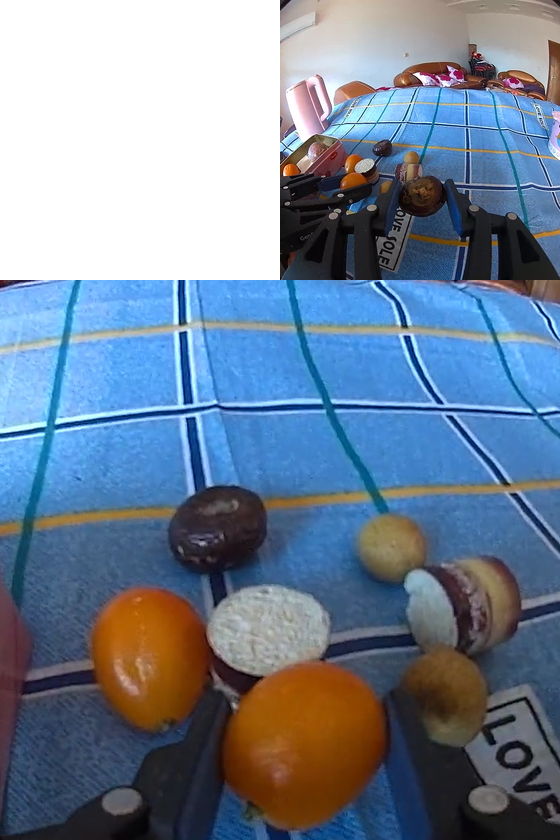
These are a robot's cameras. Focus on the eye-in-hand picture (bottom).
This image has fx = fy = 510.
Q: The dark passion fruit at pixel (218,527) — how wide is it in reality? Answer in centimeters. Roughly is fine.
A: 4 centimeters
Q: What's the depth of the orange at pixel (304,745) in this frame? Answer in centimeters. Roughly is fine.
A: 10 centimeters
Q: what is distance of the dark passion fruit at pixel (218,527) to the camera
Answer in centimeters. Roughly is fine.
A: 18 centimeters
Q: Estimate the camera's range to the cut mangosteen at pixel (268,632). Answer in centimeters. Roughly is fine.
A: 14 centimeters
